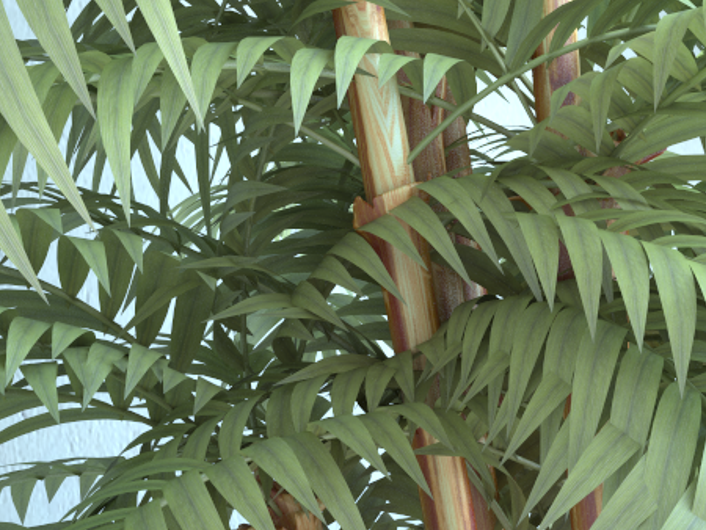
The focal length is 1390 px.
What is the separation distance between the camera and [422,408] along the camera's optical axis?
567mm

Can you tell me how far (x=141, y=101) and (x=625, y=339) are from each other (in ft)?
0.78

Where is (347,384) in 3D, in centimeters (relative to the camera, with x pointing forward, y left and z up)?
(62, 0, -5)

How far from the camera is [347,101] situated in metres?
0.68

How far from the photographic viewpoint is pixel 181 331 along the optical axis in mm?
684

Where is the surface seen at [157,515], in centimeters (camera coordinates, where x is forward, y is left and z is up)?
(51, 7, -9)

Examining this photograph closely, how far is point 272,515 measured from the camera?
72 centimetres

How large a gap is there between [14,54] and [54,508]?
132 centimetres

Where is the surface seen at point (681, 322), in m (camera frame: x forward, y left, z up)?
(0.49, -0.12, -0.02)

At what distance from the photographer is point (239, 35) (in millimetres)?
800

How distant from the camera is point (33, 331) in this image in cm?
56

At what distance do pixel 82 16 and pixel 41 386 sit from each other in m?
0.37

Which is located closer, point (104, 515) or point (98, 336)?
point (104, 515)

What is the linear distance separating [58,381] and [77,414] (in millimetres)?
1035

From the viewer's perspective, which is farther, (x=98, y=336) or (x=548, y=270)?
(x=98, y=336)

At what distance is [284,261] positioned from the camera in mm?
782

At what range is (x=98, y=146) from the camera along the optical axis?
0.53 meters

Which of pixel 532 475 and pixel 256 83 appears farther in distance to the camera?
pixel 532 475

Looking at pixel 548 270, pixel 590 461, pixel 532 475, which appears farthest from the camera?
pixel 532 475

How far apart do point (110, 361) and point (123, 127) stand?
0.11 meters

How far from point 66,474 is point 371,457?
316 millimetres

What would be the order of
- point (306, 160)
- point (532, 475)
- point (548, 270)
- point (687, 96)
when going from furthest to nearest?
point (306, 160) → point (532, 475) → point (687, 96) → point (548, 270)

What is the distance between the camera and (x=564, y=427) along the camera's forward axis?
1.67ft
